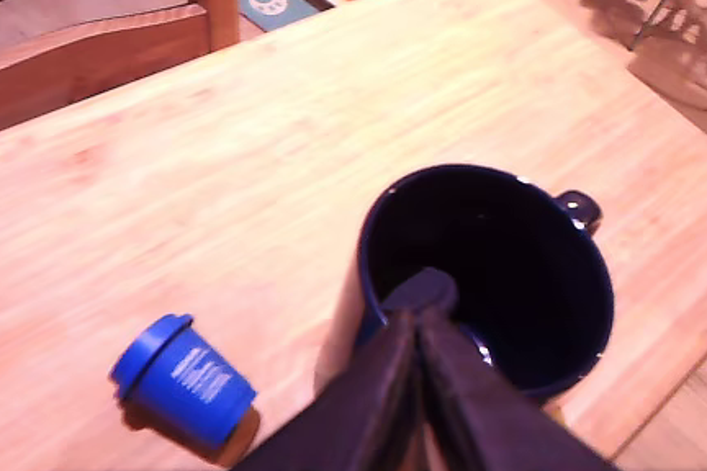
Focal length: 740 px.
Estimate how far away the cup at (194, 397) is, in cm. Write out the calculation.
True size ≈ 4.5 cm
Endpoints: (136, 339), (231, 434)
Size in the image = √((231 − 136)² + (434 − 339)²) = 134 px
Distance from the camera = focal length × true size ÷ size in the image = 740 × 4.5 ÷ 134 = 24.9 cm
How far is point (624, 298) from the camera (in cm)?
34.6
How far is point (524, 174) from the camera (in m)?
0.381
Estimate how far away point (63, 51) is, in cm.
51.3
